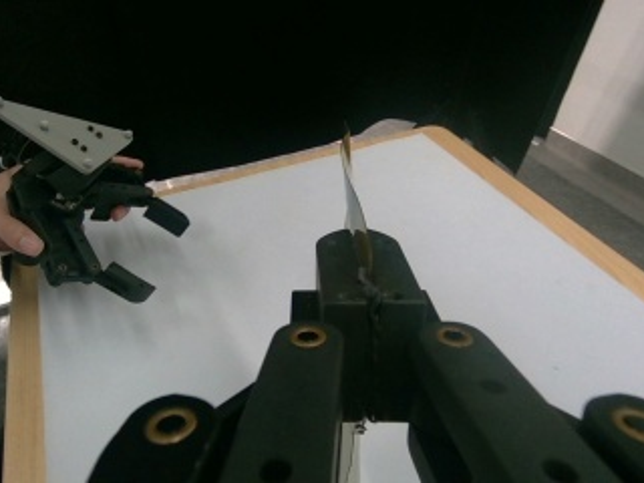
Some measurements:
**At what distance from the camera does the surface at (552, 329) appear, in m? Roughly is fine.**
About 0.38 m.

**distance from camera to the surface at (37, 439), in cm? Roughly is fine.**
About 30 cm.

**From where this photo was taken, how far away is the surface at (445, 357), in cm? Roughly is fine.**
About 7 cm.

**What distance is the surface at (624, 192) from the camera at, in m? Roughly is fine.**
About 1.65 m.

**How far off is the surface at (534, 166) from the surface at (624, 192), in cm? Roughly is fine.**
About 33 cm.

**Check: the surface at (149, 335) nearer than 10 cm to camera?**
No.

